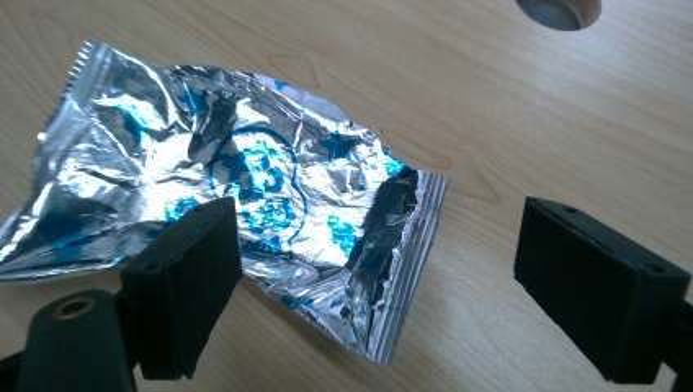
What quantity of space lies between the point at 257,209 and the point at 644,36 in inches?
8.92

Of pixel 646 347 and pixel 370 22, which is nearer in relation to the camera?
pixel 646 347

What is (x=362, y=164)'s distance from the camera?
14.4 centimetres

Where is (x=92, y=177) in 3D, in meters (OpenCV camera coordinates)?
(-0.095, -0.007, 0.132)

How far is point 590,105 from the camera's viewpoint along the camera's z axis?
0.18m

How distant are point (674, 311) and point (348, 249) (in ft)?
0.29

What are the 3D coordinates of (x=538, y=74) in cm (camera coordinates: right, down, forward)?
(10.0, -6.3, 18.3)

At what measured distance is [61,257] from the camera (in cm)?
11.7

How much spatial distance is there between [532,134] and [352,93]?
0.09 metres

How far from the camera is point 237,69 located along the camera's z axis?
0.18 metres

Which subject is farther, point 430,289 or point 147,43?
point 147,43

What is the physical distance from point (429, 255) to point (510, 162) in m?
0.06

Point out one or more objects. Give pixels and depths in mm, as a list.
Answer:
- wrapper (247,196): 135 mm

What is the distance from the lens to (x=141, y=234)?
0.12 metres

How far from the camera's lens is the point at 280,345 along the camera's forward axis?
133mm

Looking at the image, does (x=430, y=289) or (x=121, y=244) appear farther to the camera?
(x=430, y=289)

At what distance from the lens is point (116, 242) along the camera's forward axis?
11.9 cm

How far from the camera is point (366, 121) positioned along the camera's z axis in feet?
0.55
